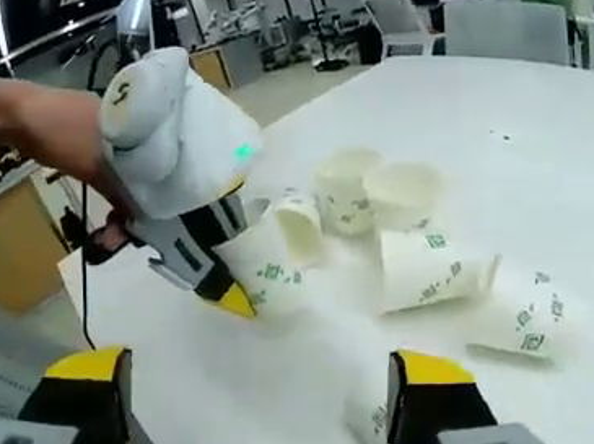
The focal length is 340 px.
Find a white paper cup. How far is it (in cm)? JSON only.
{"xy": [344, 205], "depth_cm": 34.7}
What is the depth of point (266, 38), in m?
4.769
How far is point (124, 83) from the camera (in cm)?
14.1
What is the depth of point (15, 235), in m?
1.446
